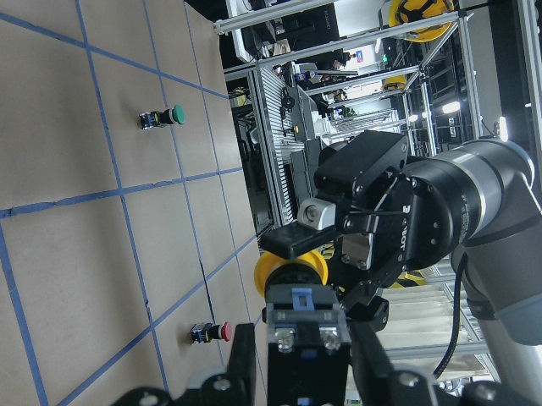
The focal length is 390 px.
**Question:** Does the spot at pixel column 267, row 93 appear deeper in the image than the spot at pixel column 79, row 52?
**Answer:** Yes.

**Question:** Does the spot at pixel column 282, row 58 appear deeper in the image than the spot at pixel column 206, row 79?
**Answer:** Yes.

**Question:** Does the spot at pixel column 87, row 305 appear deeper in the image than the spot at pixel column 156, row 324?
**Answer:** No.

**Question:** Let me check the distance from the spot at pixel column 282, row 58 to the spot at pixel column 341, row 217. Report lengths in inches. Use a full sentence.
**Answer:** Measured in 3D, the distance from the spot at pixel column 282, row 58 to the spot at pixel column 341, row 217 is 70.8in.

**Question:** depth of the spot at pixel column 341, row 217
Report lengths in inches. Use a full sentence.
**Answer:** The depth at the spot at pixel column 341, row 217 is 8.1in.

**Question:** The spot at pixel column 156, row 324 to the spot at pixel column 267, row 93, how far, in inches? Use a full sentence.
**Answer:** The spot at pixel column 267, row 93 lies at a distance from the spot at pixel column 156, row 324 of about 57.7in.

